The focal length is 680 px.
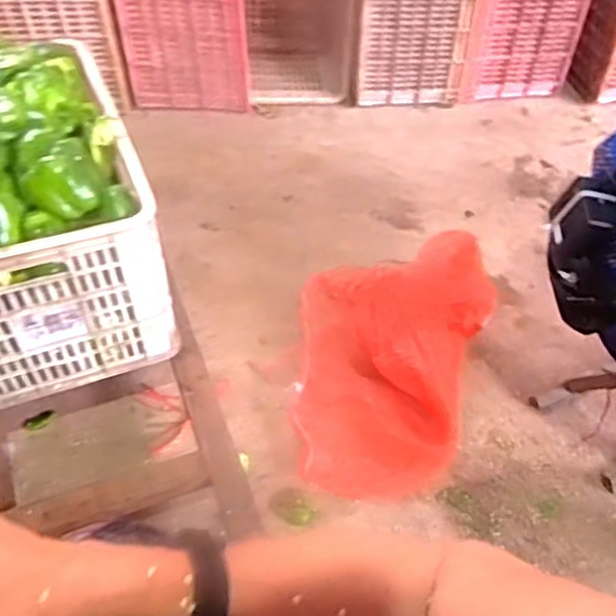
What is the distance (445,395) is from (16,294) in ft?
2.08

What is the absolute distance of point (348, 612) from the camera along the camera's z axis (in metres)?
0.40

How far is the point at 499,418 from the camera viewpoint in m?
1.13

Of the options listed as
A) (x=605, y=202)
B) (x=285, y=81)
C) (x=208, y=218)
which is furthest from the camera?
(x=285, y=81)

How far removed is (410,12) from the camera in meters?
1.51

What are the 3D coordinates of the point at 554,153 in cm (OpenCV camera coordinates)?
(56.2, -35.1, 154.1)

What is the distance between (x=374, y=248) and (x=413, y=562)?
101.7cm

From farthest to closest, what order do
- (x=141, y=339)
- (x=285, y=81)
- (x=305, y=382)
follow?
1. (x=285, y=81)
2. (x=305, y=382)
3. (x=141, y=339)

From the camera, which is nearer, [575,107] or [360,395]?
[360,395]

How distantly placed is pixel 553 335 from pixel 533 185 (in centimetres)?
37.9

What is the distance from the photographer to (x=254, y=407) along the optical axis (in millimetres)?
1177

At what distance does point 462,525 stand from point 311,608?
0.67 meters

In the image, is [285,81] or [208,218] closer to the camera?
[208,218]

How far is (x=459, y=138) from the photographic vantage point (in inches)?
62.86

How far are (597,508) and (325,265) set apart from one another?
687 mm

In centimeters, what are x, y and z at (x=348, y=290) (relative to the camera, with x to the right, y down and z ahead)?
(7.8, -3.2, 128.9)

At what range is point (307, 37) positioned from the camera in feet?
6.07

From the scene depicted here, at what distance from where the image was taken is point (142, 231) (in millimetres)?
930

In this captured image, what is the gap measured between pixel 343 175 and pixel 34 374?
81.4 centimetres

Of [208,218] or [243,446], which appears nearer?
[243,446]

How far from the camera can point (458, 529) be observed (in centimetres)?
99.8

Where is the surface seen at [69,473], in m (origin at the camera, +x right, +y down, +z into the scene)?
(-0.377, 0.266, 1.095)

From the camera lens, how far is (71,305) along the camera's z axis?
96.0 centimetres
